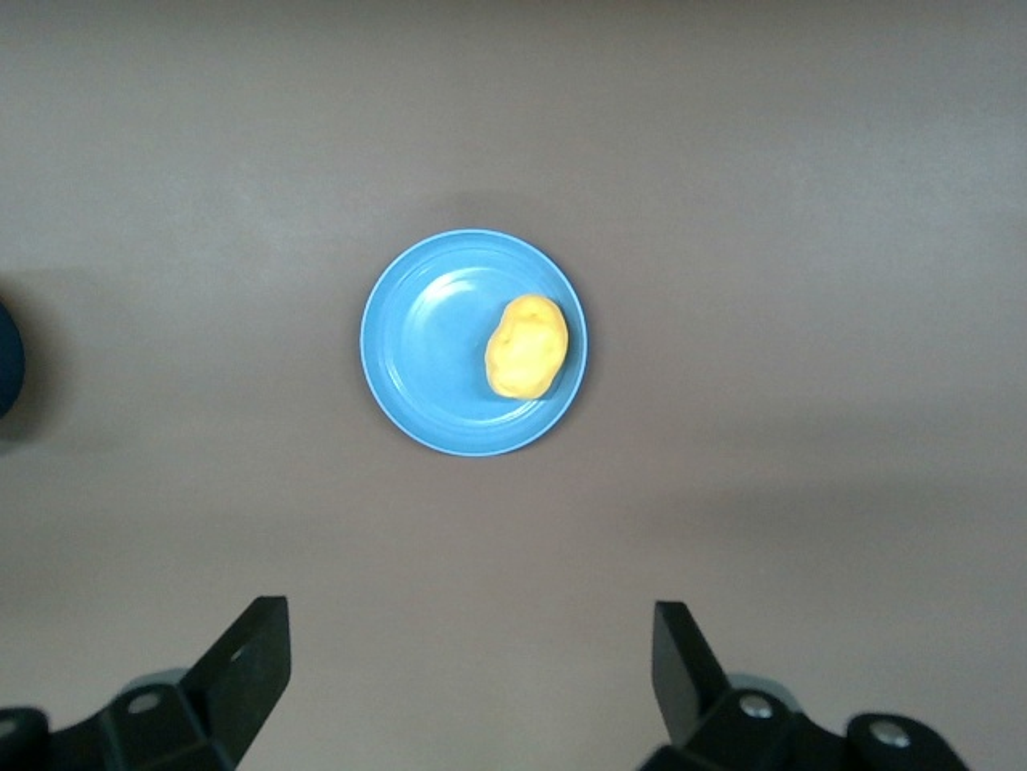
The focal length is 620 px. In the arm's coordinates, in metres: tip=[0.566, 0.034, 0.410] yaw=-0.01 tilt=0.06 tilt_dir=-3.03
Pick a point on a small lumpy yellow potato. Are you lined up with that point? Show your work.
Small lumpy yellow potato: pixel (525, 352)
Going straight down, the gripper lands at: (526, 399)
Offset right in the image ≈ 0.002 m
Offset up in the image ≈ 0.045 m
Image right, in the arm's axes = (cos(yaw), sin(yaw)) = (cos(-0.01), sin(-0.01)) = (1.000, -0.010)
Image up, in the arm's axes = (-sin(yaw), cos(yaw)) = (0.010, 1.000)
Move = offset right × image right + offset up × image up = 0.002 × (1.000, -0.010) + 0.045 × (0.010, 1.000) = (0.002, 0.045) m
Goal = tip + move = (0.566, 0.034) + (0.002, 0.045) = (0.568, 0.079) m
Distance to move = √(0.002² + 0.045²) = 0.045 m
Lined up (within 0.02 m)? 0.045 ≥ 0.02, so no
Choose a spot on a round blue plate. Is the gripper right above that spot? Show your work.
Round blue plate: pixel (437, 304)
Going straight down, the gripper lands at: (526, 399)
Offset right in the image ≈ -0.080 m
Offset up in the image ≈ 0.086 m
Image right, in the arm's axes = (cos(yaw), sin(yaw)) = (cos(-0.01), sin(-0.01)) = (1.000, -0.010)
Image up, in the arm's axes = (-sin(yaw), cos(yaw)) = (0.010, 1.000)
Move = offset right × image right + offset up × image up = -0.080 × (1.000, -0.010) + 0.086 × (0.010, 1.000) = (-0.079, 0.087) m
Goal = tip + move = (0.566, 0.034) + (-0.079, 0.087) = (0.487, 0.121) m
Distance to move = √((-0.079)² + 0.087²) = 0.118 m
Lined up (within 0.02 m)? 0.118 ≥ 0.02, so no
